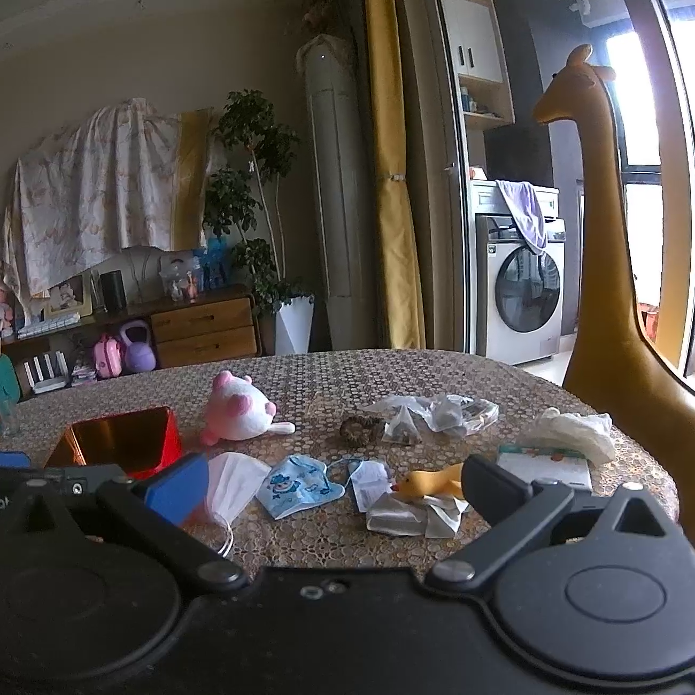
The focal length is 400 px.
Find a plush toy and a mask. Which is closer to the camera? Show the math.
Plush toy: pixel (237, 411), depth ~ 52.2 cm
Mask: pixel (296, 484), depth ~ 45.8 cm
Depths: 45.8 < 52.2
Closer: mask
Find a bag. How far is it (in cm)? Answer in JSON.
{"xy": [106, 350], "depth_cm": 177.1}
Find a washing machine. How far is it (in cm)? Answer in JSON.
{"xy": [519, 285], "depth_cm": 194.9}
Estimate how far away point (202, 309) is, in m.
1.856
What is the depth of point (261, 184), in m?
1.903
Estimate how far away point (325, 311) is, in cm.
222.1
